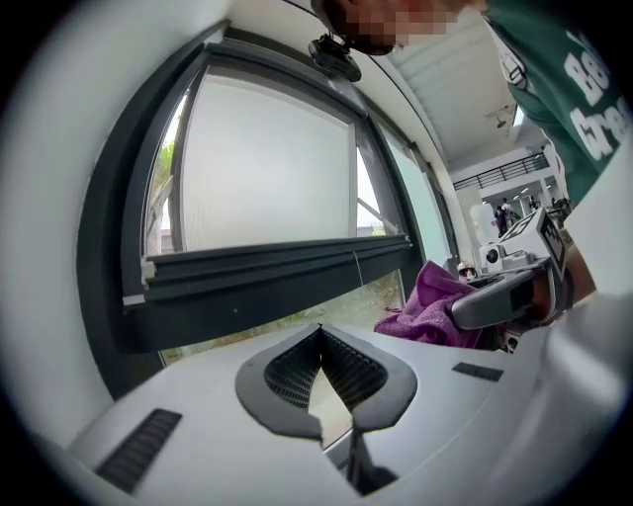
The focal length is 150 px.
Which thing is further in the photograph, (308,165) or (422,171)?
(422,171)

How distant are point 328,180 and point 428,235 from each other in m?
1.157

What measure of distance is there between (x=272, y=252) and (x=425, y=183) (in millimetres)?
2247

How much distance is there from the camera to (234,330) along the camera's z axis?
0.589 ft

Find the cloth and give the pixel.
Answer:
[431, 308]

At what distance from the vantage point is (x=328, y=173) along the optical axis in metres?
0.599

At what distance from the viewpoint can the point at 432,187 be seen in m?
1.668

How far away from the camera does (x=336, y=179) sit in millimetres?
626

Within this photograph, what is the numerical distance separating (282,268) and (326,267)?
0.308 feet

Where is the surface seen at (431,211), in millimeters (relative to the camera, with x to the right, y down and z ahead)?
(1371, -479, 1518)

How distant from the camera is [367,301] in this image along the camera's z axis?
1.654 feet

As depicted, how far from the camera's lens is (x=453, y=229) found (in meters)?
2.054

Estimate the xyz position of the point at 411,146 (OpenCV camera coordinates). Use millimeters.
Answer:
(1363, -1525, 1692)

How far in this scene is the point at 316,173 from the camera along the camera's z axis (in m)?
0.561

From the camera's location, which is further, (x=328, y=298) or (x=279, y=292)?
(x=328, y=298)

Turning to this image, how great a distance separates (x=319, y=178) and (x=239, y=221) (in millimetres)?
359

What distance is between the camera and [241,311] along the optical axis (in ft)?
0.618
